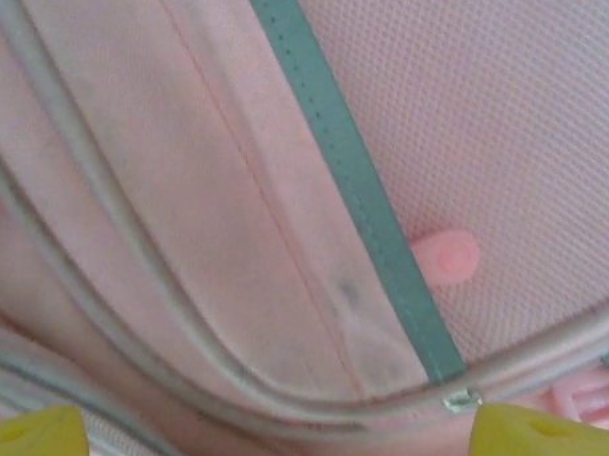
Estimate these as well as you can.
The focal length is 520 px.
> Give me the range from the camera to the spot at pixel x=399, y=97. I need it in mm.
126 mm.
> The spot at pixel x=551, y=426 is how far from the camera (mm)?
Approximately 82 mm.
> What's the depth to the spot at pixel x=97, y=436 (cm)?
13.4 cm or so.
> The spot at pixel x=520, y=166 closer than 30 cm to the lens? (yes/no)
yes
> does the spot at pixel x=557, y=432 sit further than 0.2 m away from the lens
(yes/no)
no
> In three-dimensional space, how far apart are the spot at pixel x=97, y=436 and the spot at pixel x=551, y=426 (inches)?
4.3 in or so.
